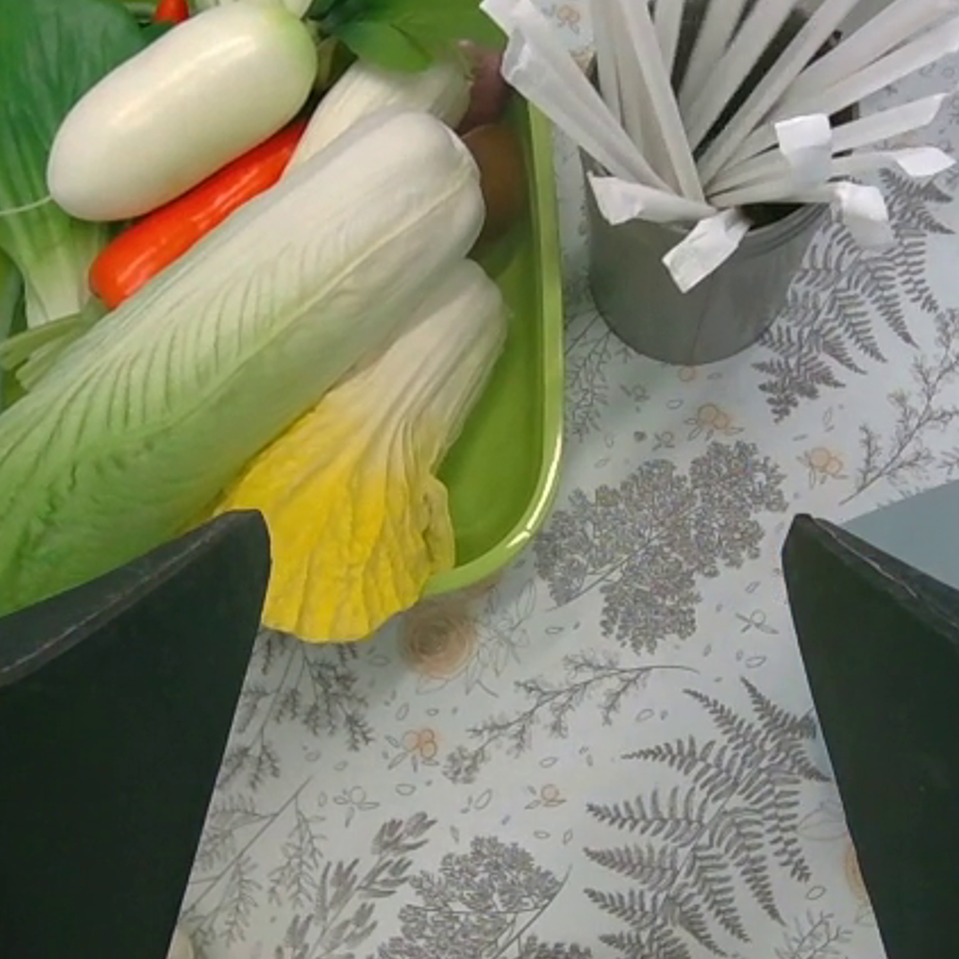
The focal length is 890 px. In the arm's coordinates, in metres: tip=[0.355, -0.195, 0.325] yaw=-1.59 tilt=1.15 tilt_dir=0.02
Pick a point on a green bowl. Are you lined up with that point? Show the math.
Green bowl: pixel (498, 471)
Going straight down, the gripper lands at: (579, 628)
Error right in the image: about -0.041 m
Error up in the image: about 0.078 m
Image right, in the arm's axes = (cos(yaw), sin(yaw)) = (cos(-1.59), sin(-1.59)) = (-0.019, -1.000)
Image up, in the arm's axes = (-sin(yaw), cos(yaw)) = (1.000, -0.019)
Move = error right * image right + error up * image up = -0.041 * (-0.019, -1.000) + 0.078 * (1.000, -0.019) = (0.079, 0.040) m
Target = tip + move = (0.355, -0.195) + (0.079, 0.040) = (0.434, -0.155) m
Length of the move = sqrt(0.079^2 + 0.040^2) = 0.089 m
Lined up (within 0.02 m)? 0.089 >= 0.02, so no
